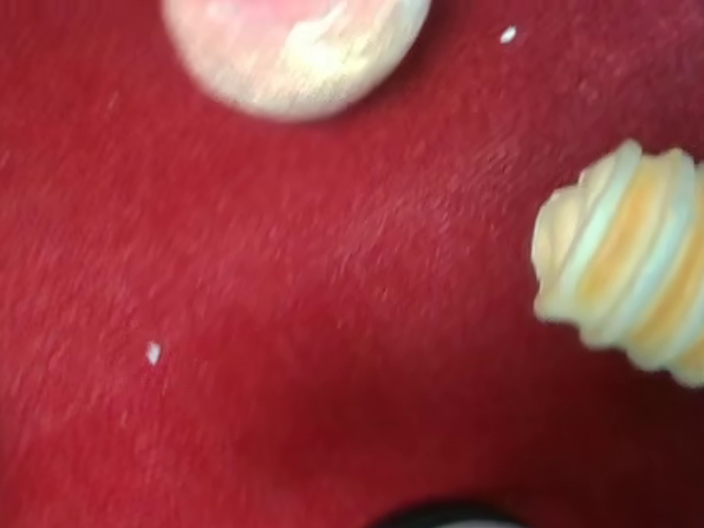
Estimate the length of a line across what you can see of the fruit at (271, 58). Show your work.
Physical span ≈ 5.7 cm
Endpoints: (181, 58), (401, 58)
Span in the image = 401 − 181 = 220 px
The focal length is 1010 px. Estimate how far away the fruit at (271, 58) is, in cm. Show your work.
Depth = focal length × physical span ÷ span in the image = 1010 × 5.7 ÷ 220 = 26.2 cm
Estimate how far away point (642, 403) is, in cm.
32.8
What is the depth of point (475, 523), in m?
0.303
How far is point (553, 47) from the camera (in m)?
0.310
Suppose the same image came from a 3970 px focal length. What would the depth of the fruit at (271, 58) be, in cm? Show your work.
Depth = focal length × physical span ÷ span in the image = 3970 × 5.7 ÷ 220 = 102.9 cm
